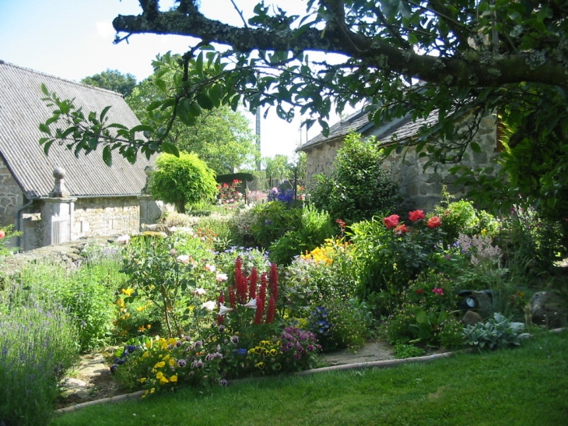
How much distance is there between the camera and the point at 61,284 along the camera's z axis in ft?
18.7

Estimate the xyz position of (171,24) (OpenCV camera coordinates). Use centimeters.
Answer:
(-46, -77, 207)

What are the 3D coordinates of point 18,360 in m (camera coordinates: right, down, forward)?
(-2.02, 1.12, 3.86)

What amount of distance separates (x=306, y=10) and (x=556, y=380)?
10.8 feet

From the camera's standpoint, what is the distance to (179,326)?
555cm

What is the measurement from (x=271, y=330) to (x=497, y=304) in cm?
245

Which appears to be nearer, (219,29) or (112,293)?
(219,29)

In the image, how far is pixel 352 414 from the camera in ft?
11.4

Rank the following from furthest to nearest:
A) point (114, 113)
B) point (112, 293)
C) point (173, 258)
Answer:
point (114, 113)
point (112, 293)
point (173, 258)

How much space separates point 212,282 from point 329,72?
4498mm

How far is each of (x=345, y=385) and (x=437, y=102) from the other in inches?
94.4

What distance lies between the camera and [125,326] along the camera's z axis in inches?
227

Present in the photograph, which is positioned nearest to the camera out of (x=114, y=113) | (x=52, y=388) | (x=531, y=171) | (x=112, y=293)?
(x=531, y=171)

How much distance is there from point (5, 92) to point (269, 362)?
1632 centimetres

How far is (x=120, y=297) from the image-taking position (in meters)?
6.44

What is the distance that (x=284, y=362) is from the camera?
14.2 ft

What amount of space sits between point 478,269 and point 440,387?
8.44ft

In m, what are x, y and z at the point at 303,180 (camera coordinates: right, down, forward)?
(0.84, -1.44, 22.39)

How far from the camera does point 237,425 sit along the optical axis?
341 centimetres

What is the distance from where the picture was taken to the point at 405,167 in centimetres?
1049

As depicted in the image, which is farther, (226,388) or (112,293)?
(112,293)

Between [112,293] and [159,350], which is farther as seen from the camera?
[112,293]

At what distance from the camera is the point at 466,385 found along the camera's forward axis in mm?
3785
